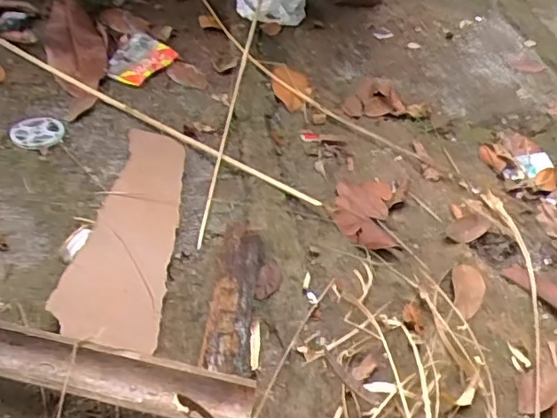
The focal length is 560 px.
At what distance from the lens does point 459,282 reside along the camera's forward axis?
90.8 cm

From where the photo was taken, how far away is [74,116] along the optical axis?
3.654 ft

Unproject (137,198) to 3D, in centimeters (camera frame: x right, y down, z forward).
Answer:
(-23.1, -1.7, 92.6)

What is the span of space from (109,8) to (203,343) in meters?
0.918

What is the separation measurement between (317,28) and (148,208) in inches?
29.22

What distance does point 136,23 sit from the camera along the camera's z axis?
1.279 m

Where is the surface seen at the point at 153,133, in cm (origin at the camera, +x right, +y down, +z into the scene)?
(-24.3, -14.8, 110.0)

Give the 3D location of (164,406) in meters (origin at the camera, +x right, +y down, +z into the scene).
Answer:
(-0.137, 0.238, 0.678)

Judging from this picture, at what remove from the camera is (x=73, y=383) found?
69.6 centimetres

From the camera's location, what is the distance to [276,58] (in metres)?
1.291

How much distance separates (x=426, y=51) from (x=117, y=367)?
1.158 meters

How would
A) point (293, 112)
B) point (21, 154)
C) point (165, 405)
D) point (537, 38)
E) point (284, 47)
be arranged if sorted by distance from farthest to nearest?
point (537, 38) > point (284, 47) > point (293, 112) > point (21, 154) > point (165, 405)

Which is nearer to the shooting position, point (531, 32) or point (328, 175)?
point (328, 175)

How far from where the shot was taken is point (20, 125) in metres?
1.064

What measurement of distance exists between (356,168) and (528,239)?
0.337 meters

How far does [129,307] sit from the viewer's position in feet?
2.660

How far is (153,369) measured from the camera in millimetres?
702

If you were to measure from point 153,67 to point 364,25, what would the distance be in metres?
0.598

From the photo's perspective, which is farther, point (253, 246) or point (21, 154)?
point (21, 154)

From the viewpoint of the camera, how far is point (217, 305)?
799mm

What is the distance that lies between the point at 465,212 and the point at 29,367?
752 millimetres

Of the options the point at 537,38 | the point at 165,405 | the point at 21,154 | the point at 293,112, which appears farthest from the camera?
the point at 537,38

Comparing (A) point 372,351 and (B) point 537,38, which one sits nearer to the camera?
(A) point 372,351
